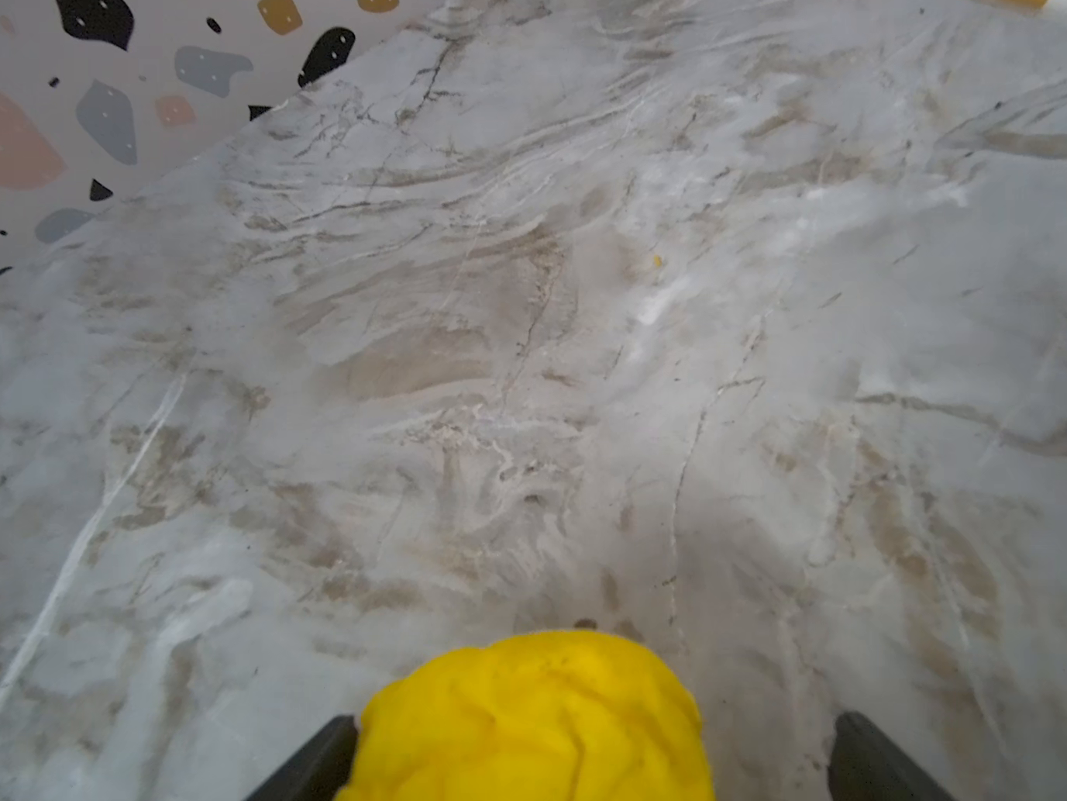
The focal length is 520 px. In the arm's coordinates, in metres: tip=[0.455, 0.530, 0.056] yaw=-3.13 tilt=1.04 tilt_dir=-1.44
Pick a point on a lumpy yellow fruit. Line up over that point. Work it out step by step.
Lumpy yellow fruit: at (528, 789)
Where the gripper would land: (590, 739)
Gap right in the picture ≈ -0.002 m
Gap up in the picture ≈ -0.007 m
Picture right, in the arm's axes = (cos(yaw), sin(yaw)) = (cos(-3.13), sin(-3.13)) = (-1.000, -0.012)
Picture up, in the arm's axes = (-sin(yaw), cos(yaw)) = (0.012, -1.000)
Move = gap right × picture right + gap up × picture up = -0.002 × (-1.000, -0.012) + (-0.007) × (0.012, -1.000) = (0.002, 0.007) m
New position = tip + move = (0.455, 0.530) + (0.002, 0.007) = (0.457, 0.537) m
Distance to move = √(0.002² + 0.007²) = 0.007 m
Already lined up (within 0.02 m)? 0.007 < 0.02, so yes
